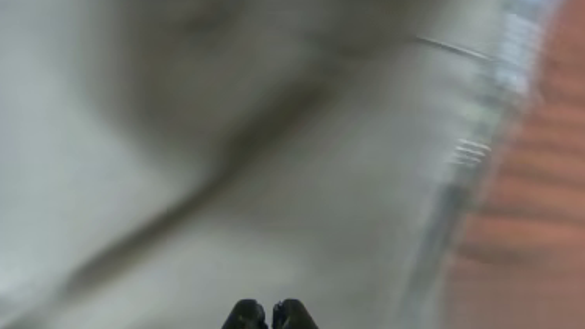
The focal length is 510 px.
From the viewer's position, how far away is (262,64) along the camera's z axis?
19.8cm

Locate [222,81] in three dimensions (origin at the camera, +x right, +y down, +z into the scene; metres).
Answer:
(-0.028, -0.033, 0.198)

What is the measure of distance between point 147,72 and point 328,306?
12.0 centimetres

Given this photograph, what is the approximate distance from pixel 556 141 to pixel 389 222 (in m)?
0.08

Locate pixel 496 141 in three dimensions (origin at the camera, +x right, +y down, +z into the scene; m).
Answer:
(0.082, -0.010, 0.208)

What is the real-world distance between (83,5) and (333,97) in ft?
0.34

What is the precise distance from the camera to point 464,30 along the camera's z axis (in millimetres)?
202

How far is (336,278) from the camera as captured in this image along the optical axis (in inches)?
8.29

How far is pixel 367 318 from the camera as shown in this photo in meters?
0.21

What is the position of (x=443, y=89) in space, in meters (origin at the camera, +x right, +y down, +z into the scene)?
(0.060, -0.030, 0.204)

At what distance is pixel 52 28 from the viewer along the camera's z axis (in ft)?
0.62

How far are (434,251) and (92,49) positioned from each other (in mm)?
159

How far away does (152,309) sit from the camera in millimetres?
207

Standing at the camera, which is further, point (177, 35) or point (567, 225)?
point (567, 225)

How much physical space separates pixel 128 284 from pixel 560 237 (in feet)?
0.59

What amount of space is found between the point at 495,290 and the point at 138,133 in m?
0.16

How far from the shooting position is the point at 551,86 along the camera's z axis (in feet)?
0.68

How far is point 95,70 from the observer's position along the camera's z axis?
0.19 meters

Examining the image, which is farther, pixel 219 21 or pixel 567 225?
pixel 567 225

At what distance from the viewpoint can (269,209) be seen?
20.5 cm
